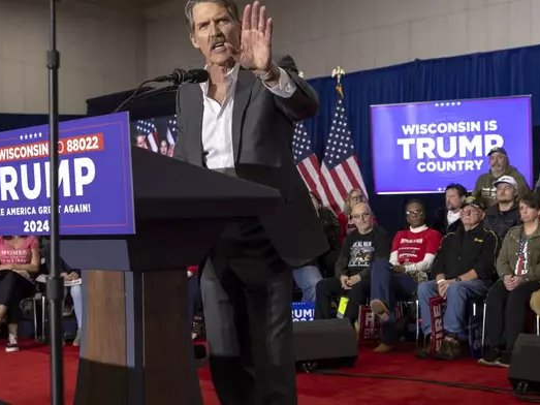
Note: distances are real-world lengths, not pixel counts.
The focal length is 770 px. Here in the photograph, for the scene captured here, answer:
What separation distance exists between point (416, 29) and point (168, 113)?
3.79 metres

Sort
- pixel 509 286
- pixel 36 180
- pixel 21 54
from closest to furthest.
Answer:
pixel 36 180 < pixel 509 286 < pixel 21 54

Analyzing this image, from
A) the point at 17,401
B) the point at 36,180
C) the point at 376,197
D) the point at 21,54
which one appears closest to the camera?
the point at 36,180

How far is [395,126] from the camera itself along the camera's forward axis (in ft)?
26.3

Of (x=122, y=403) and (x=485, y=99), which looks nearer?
(x=122, y=403)

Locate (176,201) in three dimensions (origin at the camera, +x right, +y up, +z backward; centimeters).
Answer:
(-20, 0, -164)

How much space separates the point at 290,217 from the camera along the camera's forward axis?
198 centimetres

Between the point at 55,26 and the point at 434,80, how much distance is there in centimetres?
740

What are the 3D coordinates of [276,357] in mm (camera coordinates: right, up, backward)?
(16, -401, -1983)

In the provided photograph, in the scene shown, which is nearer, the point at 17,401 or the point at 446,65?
the point at 17,401

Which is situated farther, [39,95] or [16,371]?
[39,95]

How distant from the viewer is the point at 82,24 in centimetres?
1157

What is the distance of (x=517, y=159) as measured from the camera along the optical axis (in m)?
7.27

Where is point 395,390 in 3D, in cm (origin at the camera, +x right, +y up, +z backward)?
(69, -103, -423)

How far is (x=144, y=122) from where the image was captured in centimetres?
1092

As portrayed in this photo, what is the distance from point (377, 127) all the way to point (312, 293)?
2.34 m

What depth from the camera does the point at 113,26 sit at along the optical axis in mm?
11882

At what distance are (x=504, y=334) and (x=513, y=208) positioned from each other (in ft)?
4.33

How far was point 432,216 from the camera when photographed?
8381 mm

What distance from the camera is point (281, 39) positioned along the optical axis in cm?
1041

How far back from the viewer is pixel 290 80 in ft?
6.19

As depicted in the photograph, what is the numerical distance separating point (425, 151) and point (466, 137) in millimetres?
461

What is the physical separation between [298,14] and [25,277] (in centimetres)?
520
